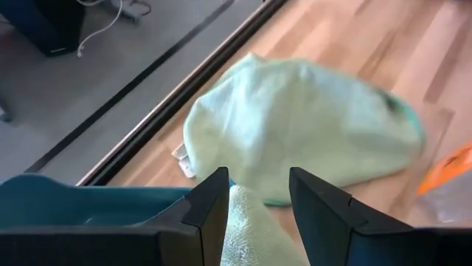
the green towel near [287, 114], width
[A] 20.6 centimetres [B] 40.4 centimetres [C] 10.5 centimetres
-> A
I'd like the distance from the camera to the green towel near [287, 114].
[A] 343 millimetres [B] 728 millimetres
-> A
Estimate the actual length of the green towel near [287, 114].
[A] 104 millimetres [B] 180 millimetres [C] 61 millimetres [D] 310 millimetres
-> D
